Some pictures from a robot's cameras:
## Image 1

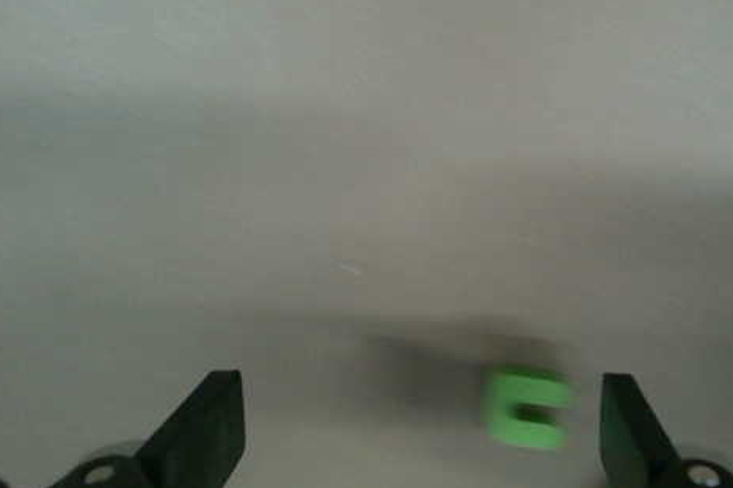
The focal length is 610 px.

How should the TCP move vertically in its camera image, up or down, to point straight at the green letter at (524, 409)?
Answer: down
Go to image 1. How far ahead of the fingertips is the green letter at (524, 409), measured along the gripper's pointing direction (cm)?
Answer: 3.1
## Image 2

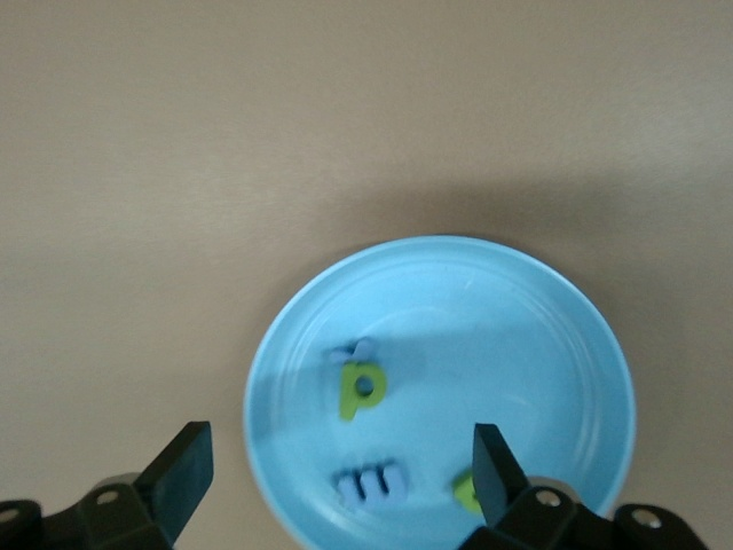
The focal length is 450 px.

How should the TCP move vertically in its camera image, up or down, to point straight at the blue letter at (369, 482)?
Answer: down
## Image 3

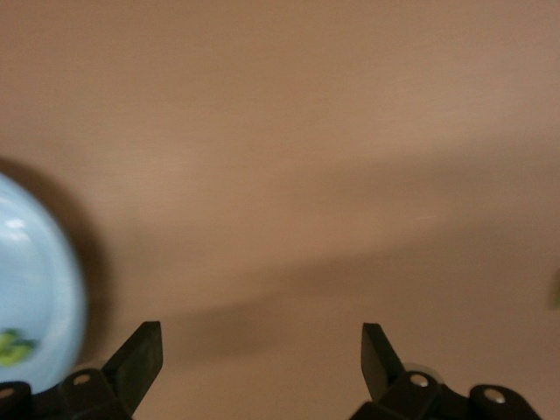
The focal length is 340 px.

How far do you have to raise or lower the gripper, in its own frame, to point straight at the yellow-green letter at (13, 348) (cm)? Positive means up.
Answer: -4.5
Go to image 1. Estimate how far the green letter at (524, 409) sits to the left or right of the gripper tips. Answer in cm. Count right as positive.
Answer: 3.1
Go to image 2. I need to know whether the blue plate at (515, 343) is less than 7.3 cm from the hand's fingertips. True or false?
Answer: false
